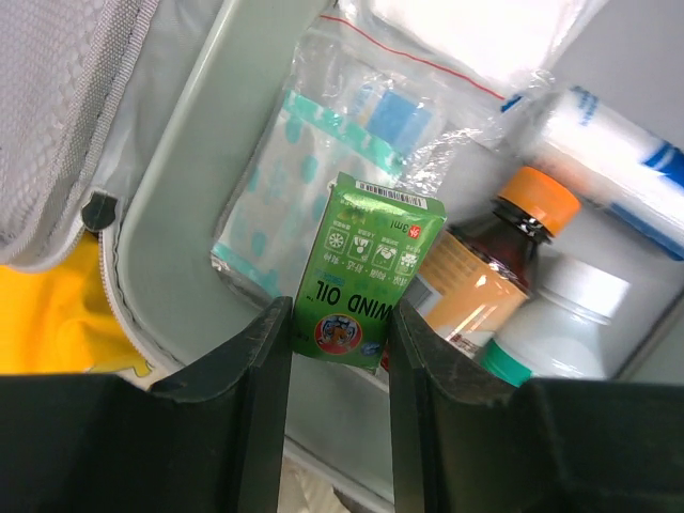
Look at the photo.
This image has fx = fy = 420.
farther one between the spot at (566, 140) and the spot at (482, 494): The spot at (566, 140).
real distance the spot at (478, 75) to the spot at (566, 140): 4.5 cm.
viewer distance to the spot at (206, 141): 16.3 cm.
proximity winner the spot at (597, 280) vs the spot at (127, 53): The spot at (127, 53).
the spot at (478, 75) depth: 17.2 cm.
